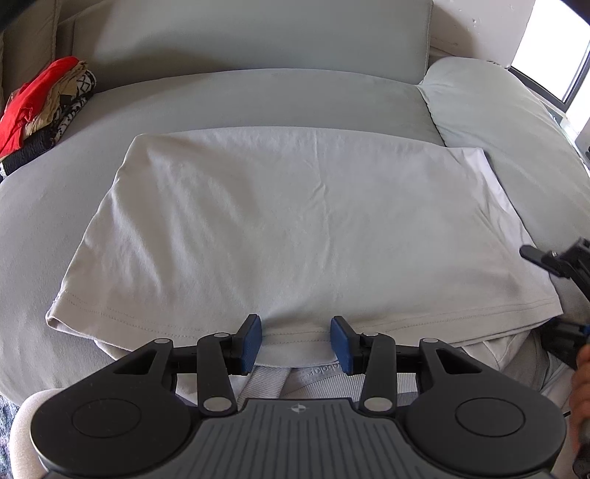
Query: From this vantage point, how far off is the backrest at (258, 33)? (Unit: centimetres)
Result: 38.6
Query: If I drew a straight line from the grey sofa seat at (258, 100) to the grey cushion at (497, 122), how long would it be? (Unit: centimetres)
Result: 35.6
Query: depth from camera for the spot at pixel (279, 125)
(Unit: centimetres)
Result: 29.3
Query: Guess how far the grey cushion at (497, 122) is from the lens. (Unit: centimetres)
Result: 29.5
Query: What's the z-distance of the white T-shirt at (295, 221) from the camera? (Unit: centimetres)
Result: 20.4
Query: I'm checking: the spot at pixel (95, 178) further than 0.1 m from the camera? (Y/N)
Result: Y
